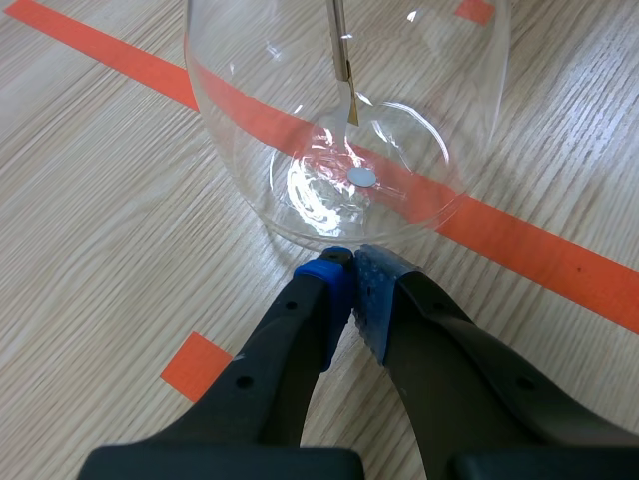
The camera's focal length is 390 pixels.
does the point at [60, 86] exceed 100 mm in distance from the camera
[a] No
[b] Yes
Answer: b
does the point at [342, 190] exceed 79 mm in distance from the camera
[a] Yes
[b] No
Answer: a
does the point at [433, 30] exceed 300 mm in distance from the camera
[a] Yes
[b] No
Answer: b
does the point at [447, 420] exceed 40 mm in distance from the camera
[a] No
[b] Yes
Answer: b
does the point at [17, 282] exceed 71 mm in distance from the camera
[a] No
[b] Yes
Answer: b
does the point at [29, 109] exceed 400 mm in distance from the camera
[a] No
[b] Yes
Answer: a
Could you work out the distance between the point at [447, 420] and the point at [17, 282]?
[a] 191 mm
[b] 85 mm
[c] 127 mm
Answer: a
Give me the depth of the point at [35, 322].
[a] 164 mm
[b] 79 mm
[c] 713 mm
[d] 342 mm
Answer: a
